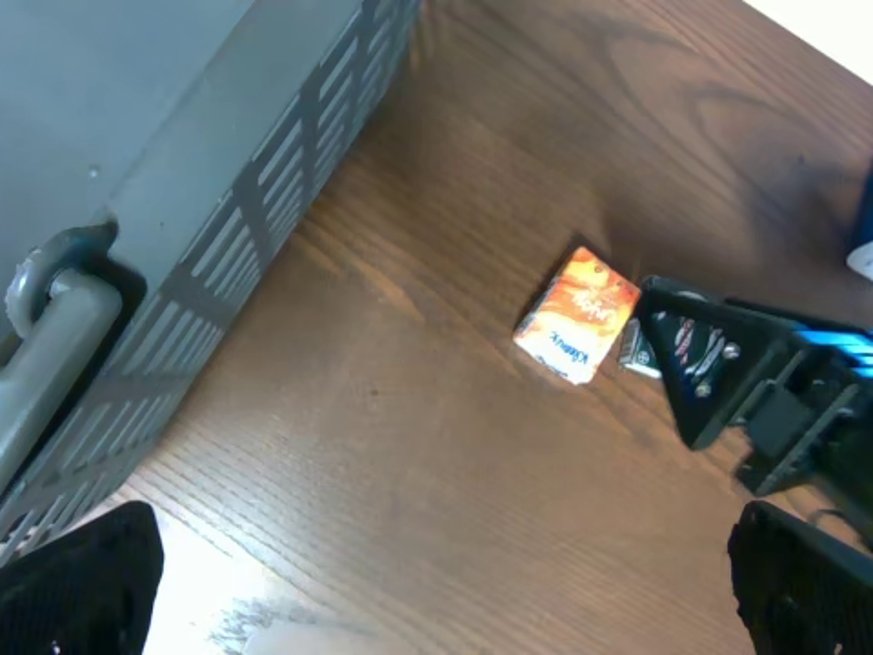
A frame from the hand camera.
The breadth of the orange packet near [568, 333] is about 2.0 inches.
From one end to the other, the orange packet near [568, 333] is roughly 2.9 inches.
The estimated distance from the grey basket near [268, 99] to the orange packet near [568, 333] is 9.5 inches.
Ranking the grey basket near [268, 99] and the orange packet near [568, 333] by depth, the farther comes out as the orange packet.
